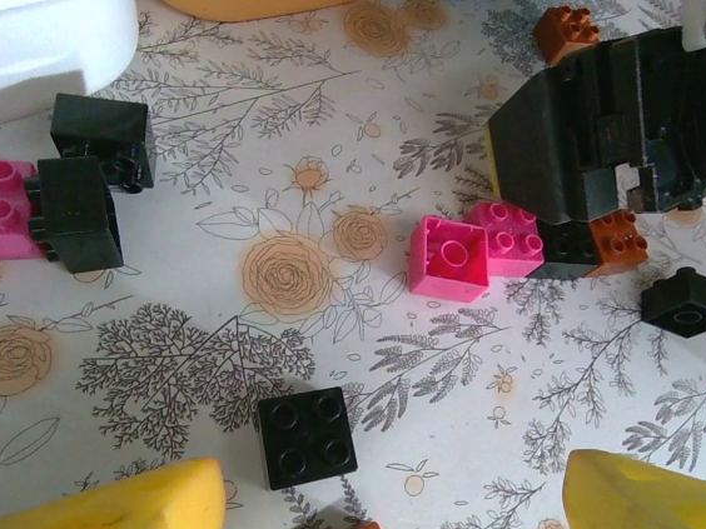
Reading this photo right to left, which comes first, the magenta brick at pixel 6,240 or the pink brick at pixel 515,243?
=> The pink brick
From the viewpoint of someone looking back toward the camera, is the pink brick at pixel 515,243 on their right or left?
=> Left
